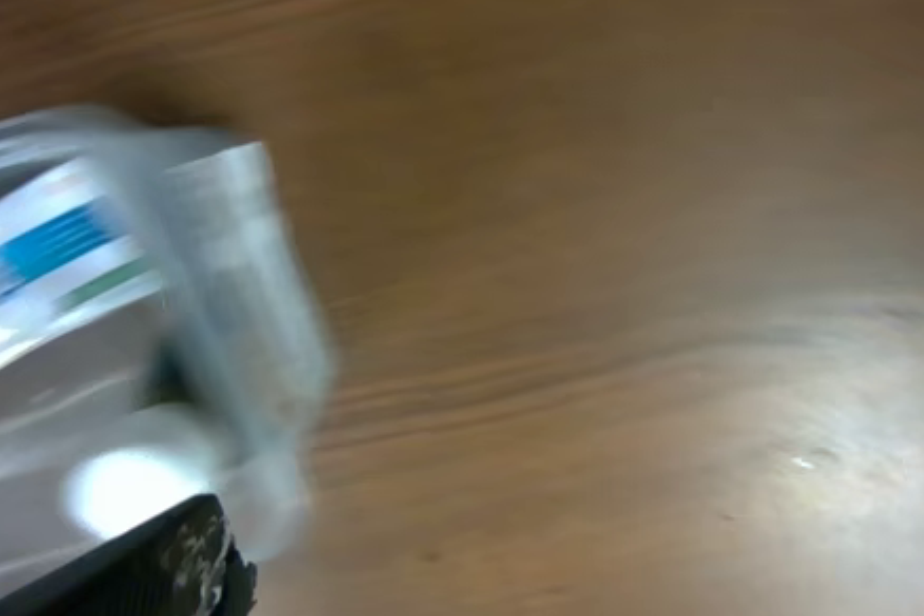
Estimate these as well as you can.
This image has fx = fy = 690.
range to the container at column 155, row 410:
0.186 m
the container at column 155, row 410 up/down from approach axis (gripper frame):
down by 0.037 m
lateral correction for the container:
left by 0.111 m
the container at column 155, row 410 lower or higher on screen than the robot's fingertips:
higher
